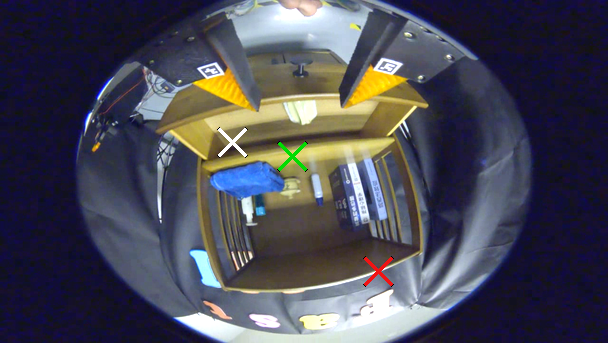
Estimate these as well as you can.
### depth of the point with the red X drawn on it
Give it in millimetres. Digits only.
266

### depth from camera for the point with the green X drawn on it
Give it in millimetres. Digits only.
388

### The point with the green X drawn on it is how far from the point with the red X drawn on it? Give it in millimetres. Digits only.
417

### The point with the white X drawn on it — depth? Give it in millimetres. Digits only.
468

